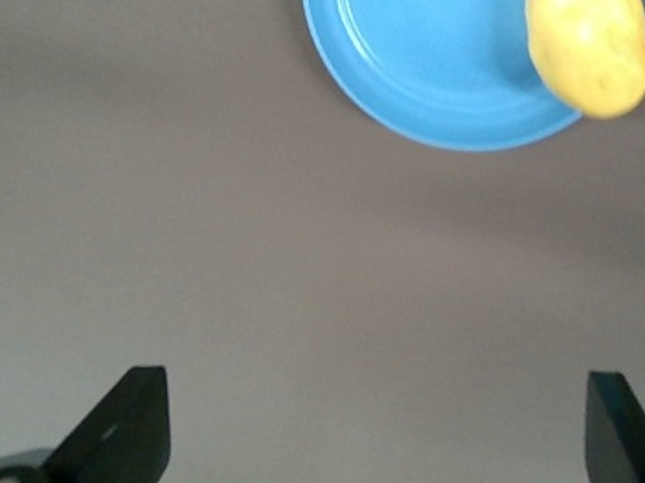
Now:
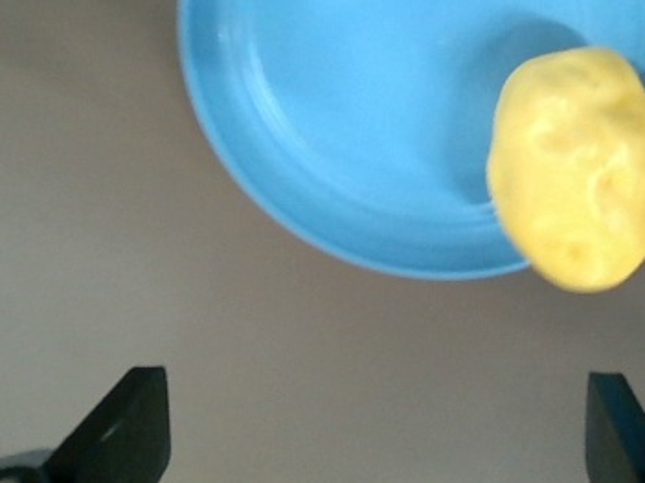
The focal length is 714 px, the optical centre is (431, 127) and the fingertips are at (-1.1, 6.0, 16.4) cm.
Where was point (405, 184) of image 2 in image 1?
[474, 87]
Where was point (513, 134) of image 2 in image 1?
[541, 19]
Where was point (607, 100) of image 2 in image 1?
out of view
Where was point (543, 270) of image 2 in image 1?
[584, 107]
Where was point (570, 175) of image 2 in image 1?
[587, 30]
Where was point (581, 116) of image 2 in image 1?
out of view
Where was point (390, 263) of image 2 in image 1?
[478, 144]
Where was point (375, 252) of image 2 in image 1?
[466, 138]
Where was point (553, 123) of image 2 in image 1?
[566, 1]
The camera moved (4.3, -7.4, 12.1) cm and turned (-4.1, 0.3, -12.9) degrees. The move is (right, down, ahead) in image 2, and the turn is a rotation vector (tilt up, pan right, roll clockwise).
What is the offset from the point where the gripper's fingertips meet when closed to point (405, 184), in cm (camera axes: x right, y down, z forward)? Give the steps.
Match in image 1: (474, 87)
Lens distortion: small
Corrected for the turn = (474, 87) rotated by (4.1, -0.3, 12.9) degrees = (484, 46)
Disparity in y = 46 - 184 = -138 px
Pixels from centre = 46 - 127 = -81 px
Depth = (focal length · move down - pixels from centre · move ahead) / disparity = (714 · (-7.4) - (-81) · 12.1) / (-138) = (-5283.6 - (-980.1)) / (-138) = -4303.5 / (-138) = 31.2 cm
Right of the camera = (x - centre x) · depth / focal length = (405 - 431) · 31.2 / 714 = -1.1 cm
Down from the camera = (y - centre y) · depth / focal length = (184 - 127) · 31.2 / 714 = 2.5 cm
From the fingertips = (right, down, depth) - fingertips = (-1.1, 2.5, 31.2) - (-1.1, 6.0, 16.4) = (0.0, -3.5, 14.8) cm
Between the fingers? no
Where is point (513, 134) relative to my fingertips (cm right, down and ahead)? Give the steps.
Match in image 1: (541, 19)
Lens distortion: small
Corrected for the turn = (541, 19) rotated by (4.1, -0.3, 12.9) degrees = (566, -6)
Disparity in y = -6 - 134 = -140 px
Pixels from centre = -6 - 127 = -133 px
Depth = (focal length · move down - pixels from centre · move ahead) / disparity = (714 · (-7.4) - (-133) · 12.1) / (-140) = (-5283.6 - (-1609.3)) / (-140) = -3674.3 / (-140) = 26.2 cm
Right of the camera = (x - centre x) · depth / focal length = (513 - 431) · 26.2 / 714 = 3.0 cm
Down from the camera = (y - centre y) · depth / focal length = (134 - 127) · 26.2 / 714 = 0.3 cm
From the fingertips = (right, down, depth) - fingertips = (3.0, 0.3, 26.2) - (-1.1, 6.0, 16.4) = (4.1, -5.7, 9.8) cm
Between the fingers? no
